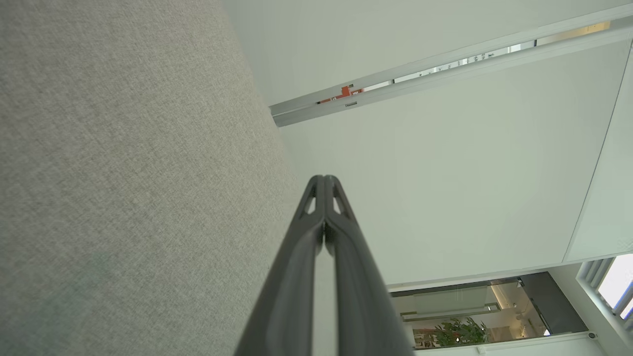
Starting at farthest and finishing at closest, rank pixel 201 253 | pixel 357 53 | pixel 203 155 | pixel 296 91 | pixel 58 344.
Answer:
1. pixel 296 91
2. pixel 357 53
3. pixel 203 155
4. pixel 201 253
5. pixel 58 344

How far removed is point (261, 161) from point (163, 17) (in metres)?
0.176

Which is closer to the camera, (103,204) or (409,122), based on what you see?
(103,204)

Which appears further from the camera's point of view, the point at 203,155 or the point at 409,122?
the point at 409,122

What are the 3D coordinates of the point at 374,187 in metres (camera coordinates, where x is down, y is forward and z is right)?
(0.061, 0.867, 0.211)

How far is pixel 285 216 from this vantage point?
13.60 inches

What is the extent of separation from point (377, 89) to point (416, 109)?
0.425 feet

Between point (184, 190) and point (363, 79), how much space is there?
60.9 cm

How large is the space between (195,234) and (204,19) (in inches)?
9.09

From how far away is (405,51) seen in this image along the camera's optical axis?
2.063ft

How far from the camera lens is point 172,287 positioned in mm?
164

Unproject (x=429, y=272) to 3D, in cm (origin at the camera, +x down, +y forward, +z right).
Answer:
(46.7, 109.0, 52.1)

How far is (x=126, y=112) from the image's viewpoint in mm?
156

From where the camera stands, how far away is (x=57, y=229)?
11.3 centimetres

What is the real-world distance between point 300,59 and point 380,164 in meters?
0.416

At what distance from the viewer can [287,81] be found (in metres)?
0.701

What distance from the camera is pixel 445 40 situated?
23.75 inches

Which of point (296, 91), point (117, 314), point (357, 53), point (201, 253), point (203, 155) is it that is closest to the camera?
point (117, 314)

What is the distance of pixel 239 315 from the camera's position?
0.714 feet

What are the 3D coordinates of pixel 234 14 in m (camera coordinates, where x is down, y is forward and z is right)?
(-0.408, 0.618, -0.211)

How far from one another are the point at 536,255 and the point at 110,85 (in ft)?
4.536

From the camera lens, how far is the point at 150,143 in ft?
0.553

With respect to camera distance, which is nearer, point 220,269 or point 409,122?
point 220,269
